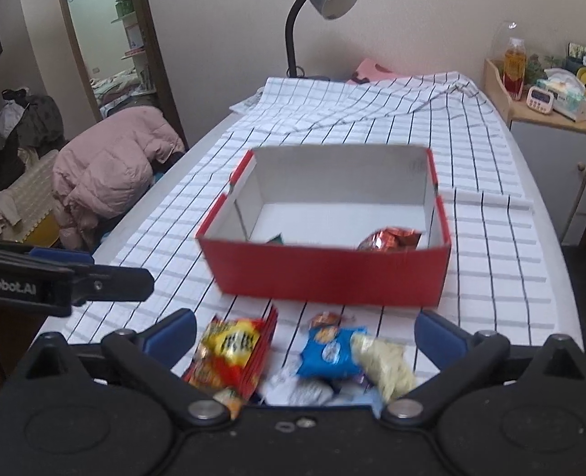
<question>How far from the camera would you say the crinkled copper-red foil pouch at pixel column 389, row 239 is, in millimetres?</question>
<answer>approximately 400 millimetres</answer>
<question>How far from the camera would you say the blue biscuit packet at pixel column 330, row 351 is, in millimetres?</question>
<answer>approximately 322 millimetres</answer>
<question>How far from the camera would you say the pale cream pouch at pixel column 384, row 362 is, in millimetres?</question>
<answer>approximately 285 millimetres</answer>
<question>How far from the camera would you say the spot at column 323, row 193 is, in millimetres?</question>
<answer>approximately 552 millimetres</answer>
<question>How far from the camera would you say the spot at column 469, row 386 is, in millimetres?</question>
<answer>approximately 63 millimetres</answer>
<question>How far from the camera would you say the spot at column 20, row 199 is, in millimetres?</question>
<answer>approximately 1411 millimetres</answer>
